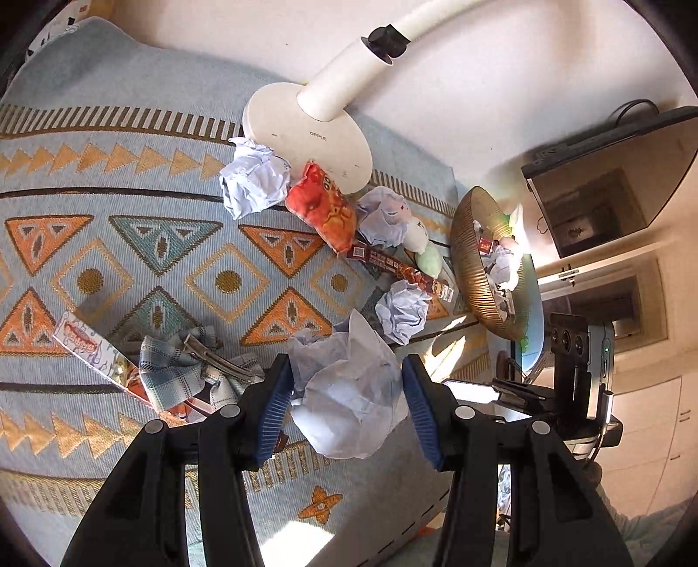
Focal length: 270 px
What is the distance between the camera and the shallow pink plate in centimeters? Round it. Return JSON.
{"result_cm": null}
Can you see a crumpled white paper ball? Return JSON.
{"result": true}
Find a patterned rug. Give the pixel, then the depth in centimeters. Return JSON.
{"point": [131, 262], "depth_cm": 13}
